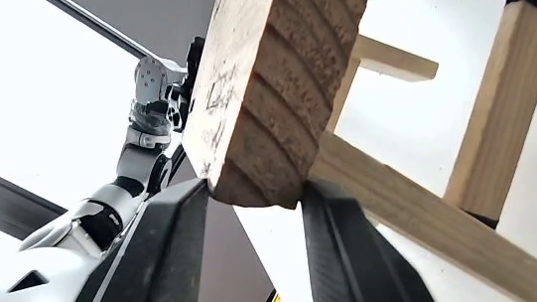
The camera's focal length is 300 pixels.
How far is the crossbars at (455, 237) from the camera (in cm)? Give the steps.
Actual span ≈ 1.9 cm
Endpoints: (444, 257), (469, 215)
Span in the image = √((469 - 444)² + (257 - 215)²) = 49 px
Distance from the camera = focal length × actual span / span in the image = 300 × 1.9 / 49 = 11.6 cm
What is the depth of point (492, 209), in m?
0.124
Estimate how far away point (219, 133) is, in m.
0.098
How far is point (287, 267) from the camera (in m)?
0.466
